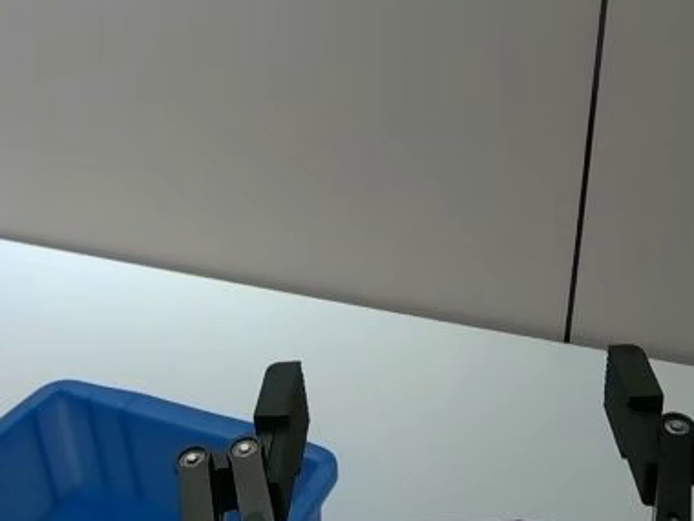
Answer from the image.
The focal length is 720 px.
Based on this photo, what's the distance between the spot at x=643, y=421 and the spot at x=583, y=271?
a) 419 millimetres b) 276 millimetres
a

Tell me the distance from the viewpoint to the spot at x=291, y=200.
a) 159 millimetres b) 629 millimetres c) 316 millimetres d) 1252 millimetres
b

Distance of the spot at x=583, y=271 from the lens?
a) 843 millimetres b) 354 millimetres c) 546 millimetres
c

